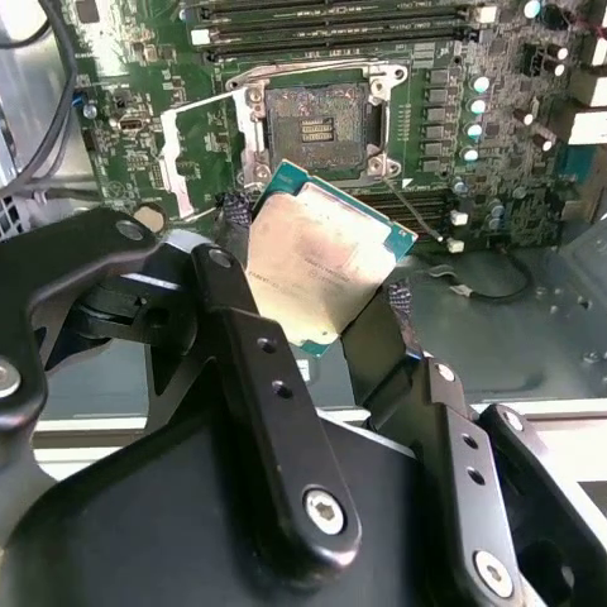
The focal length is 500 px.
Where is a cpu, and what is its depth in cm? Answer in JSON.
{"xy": [325, 259], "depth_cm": 14.3}
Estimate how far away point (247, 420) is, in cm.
7.2
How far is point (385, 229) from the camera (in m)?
0.141
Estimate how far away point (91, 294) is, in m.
0.097
